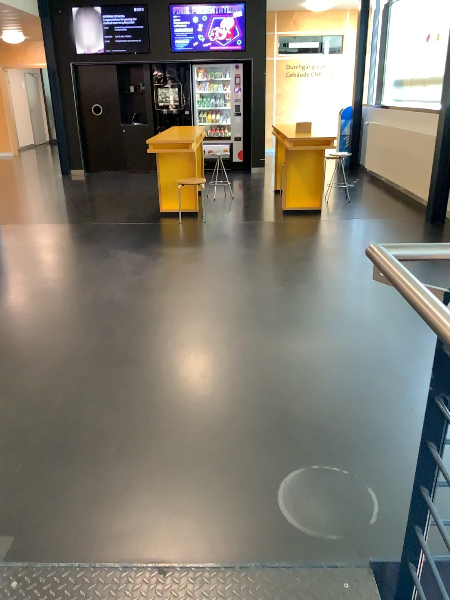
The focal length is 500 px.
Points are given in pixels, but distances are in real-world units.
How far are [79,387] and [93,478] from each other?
685 millimetres

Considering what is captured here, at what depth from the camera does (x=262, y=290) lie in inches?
144

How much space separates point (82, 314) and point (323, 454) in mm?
1955

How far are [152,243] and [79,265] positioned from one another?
807mm

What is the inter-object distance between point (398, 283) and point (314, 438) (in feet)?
4.14

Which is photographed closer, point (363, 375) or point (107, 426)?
point (107, 426)

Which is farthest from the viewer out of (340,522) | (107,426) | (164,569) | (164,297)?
(164,297)

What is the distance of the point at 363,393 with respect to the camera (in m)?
2.38

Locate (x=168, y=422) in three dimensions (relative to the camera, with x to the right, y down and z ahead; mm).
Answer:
(-243, 565, 2203)

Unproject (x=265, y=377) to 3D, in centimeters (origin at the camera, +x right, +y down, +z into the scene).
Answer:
(21, 43, 254)

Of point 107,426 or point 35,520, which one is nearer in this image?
point 35,520

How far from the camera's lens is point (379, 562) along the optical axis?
60.9 inches

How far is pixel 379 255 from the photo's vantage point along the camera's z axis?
1.15m

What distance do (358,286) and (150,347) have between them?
171 centimetres

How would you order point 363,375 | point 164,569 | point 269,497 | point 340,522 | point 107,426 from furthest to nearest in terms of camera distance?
point 363,375 → point 107,426 → point 269,497 → point 340,522 → point 164,569

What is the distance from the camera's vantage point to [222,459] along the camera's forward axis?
6.45 feet

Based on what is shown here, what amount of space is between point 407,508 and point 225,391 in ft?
3.79

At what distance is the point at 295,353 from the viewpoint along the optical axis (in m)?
2.77

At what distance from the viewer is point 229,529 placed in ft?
5.41

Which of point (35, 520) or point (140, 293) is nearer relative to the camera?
point (35, 520)

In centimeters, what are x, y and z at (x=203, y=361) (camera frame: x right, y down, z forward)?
(-11, 37, 271)

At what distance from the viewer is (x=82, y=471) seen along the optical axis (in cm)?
191

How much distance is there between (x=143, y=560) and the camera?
5.10 feet
